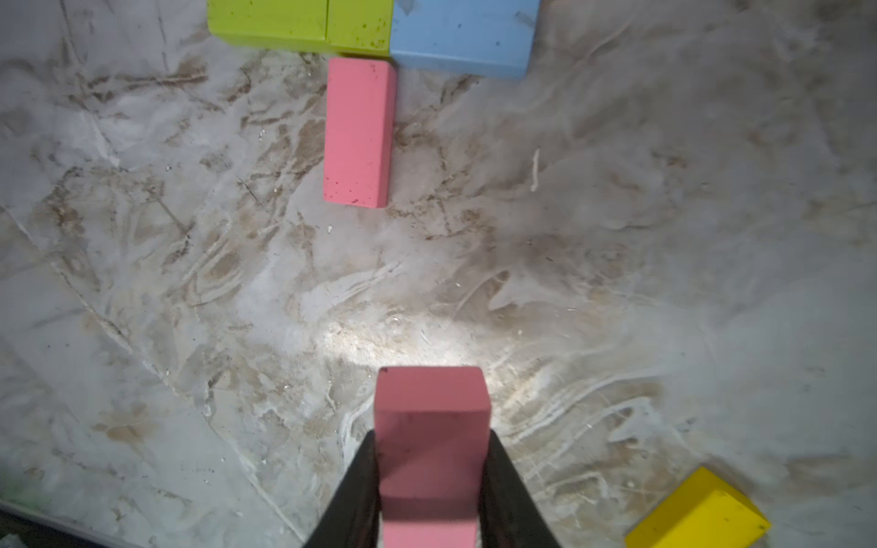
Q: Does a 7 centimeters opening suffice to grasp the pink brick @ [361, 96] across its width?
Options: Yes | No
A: Yes
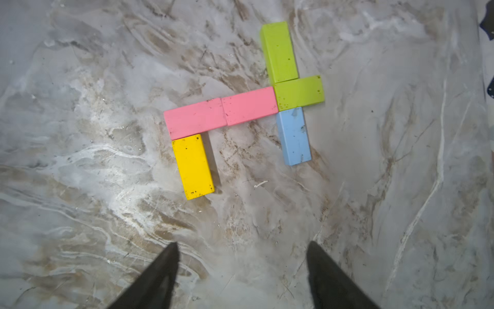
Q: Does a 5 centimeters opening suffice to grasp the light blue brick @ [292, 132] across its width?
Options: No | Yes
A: Yes
